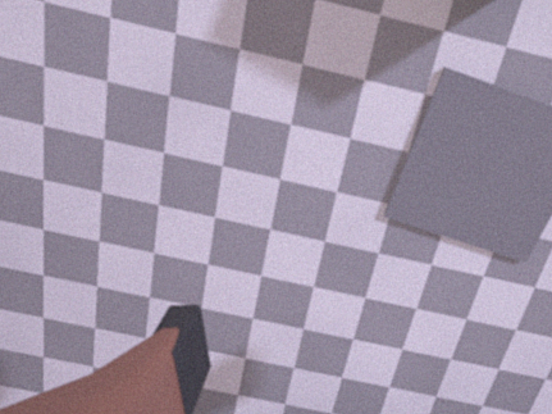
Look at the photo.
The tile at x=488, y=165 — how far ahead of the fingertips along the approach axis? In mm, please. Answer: 58 mm
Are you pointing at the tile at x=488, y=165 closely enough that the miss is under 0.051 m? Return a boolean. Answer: true
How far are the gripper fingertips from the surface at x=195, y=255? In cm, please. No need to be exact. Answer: 9 cm
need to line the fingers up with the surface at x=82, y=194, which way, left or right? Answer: left
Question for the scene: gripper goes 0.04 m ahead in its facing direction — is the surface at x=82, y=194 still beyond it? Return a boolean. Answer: true
